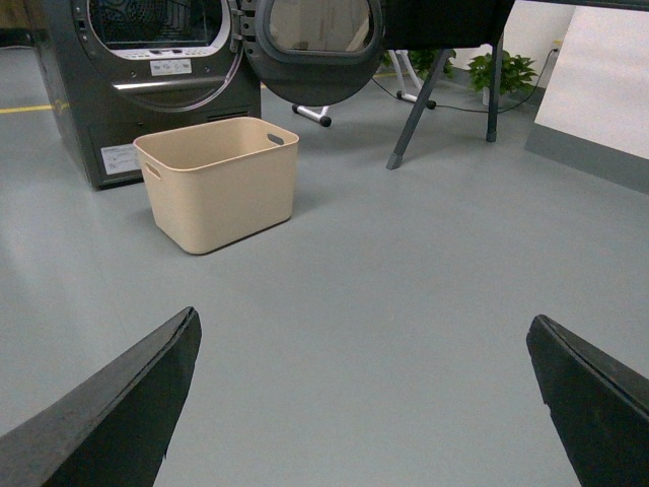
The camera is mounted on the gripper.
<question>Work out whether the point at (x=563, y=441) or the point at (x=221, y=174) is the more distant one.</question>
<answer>point at (x=221, y=174)</answer>
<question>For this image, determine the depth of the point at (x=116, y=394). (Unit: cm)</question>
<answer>6.9</answer>
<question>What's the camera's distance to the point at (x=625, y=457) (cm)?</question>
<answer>7.2</answer>
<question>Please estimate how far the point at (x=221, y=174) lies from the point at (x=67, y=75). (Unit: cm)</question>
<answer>53.9</answer>
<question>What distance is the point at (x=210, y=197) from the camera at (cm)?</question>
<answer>95.5</answer>
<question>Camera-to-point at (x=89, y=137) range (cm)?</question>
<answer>115.6</answer>
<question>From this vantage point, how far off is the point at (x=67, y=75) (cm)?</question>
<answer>106.4</answer>
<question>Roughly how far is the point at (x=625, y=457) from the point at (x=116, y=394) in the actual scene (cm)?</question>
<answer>9.1</answer>
